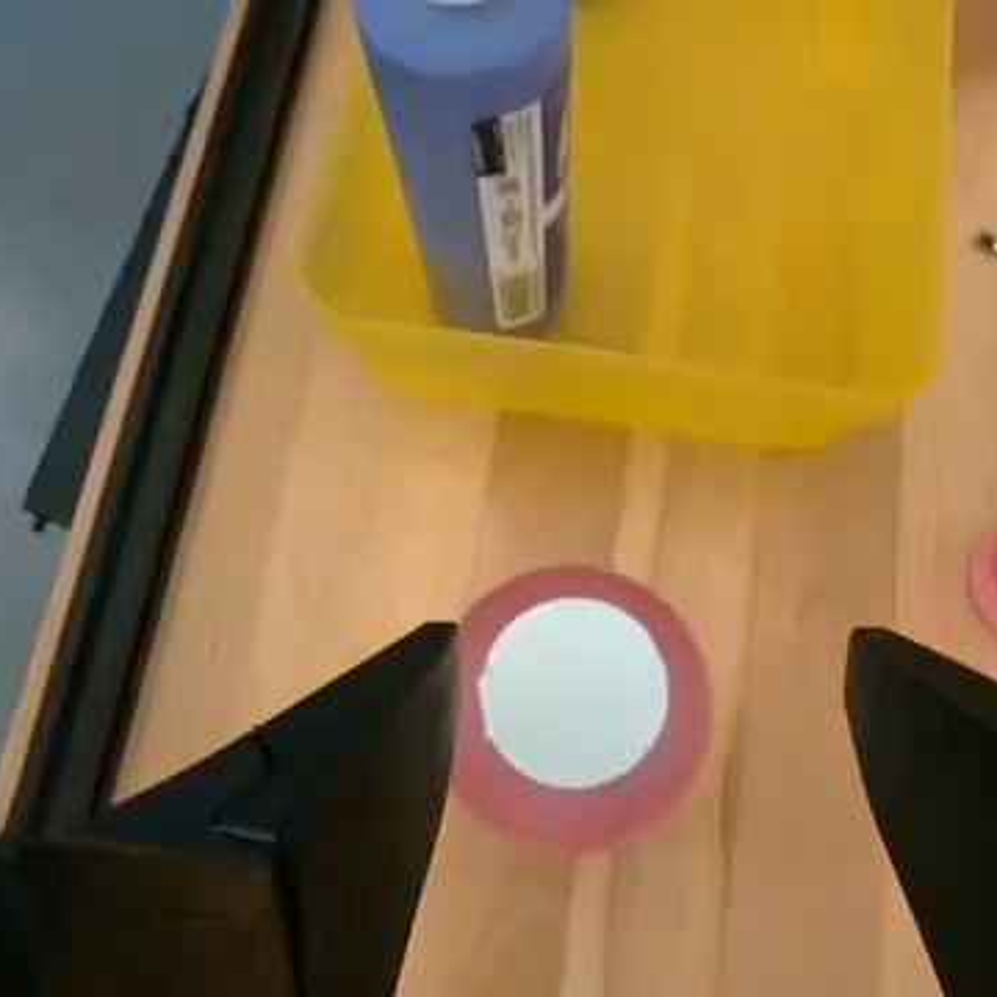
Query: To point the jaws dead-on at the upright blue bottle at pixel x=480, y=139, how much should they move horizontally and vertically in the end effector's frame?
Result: Shift 3.1 centimeters left and 6.5 centimeters up.
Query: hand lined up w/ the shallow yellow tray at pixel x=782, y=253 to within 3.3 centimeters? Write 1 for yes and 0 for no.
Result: 0
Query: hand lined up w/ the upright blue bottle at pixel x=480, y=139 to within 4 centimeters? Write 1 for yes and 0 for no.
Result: 0
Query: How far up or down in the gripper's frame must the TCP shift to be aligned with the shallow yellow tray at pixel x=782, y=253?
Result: It's 3.1 centimeters up.
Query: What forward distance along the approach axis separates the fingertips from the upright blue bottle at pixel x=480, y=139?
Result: About 13.1 centimeters along the axis.
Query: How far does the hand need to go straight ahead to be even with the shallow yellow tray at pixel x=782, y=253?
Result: 24.9 centimeters forward.
